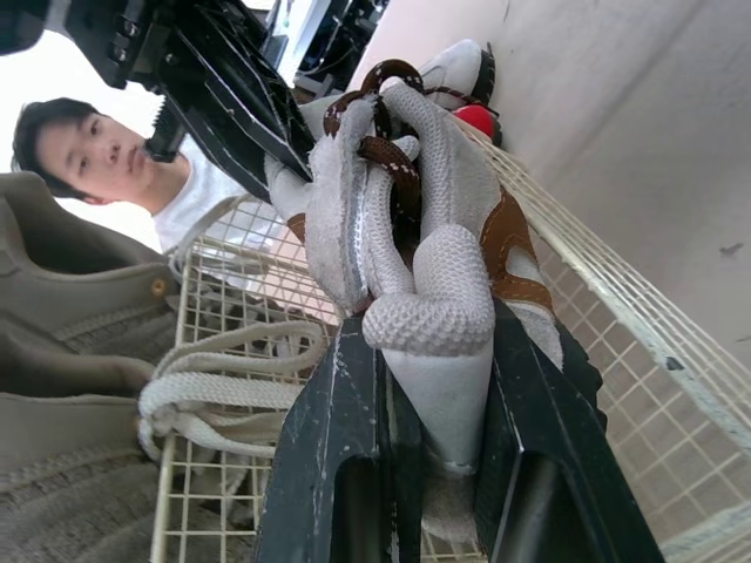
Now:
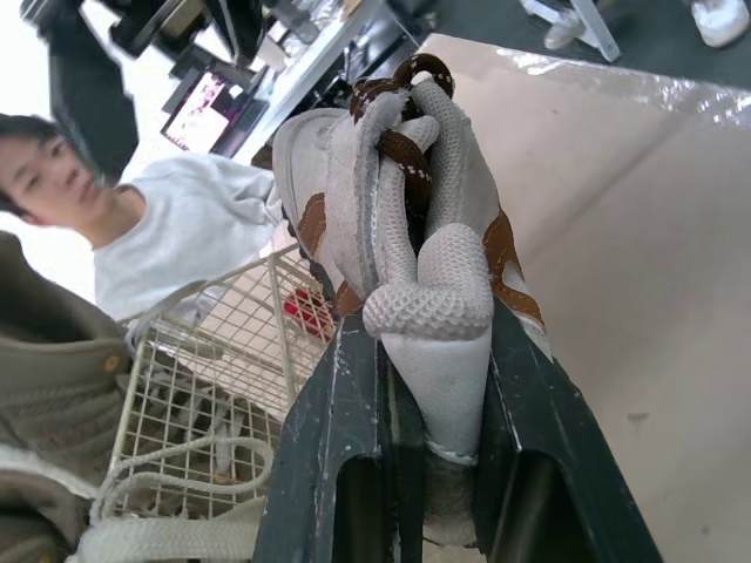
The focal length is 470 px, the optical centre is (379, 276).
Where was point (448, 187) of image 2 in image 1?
moved
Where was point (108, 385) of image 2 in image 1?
[160, 307]
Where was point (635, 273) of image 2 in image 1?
[713, 83]
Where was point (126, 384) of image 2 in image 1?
[176, 303]
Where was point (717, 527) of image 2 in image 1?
out of view
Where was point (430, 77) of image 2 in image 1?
on the gripper
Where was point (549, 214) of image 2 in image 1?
[599, 48]
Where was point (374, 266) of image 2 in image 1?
moved
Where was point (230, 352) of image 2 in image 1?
[278, 267]
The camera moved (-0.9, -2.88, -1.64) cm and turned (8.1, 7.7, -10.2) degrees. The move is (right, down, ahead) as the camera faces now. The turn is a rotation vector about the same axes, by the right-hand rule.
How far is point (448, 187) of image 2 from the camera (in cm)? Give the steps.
Same point in image 1: it moved, so can't triangulate
Depth ~ 8.7 cm
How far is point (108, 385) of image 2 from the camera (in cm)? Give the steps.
Same point in image 1: (160, 307)
Lens distortion: small
Corrected for the turn = (160, 307) rotated by (-8.1, -7.7, 10.2) degrees = (65, 330)
Disparity in y = 330 - 385 = -55 px
Pixels from centre = 330 - 276 = 54 px
Depth = (focal length * move down - pixels from centre * move ahead) / disparity = (470 * (-2.88) - 54 * (-1.64)) / (-55) = (-1353.6 - (-88.56)) / (-55) = -1265.04 / (-55) = 23.0 cm
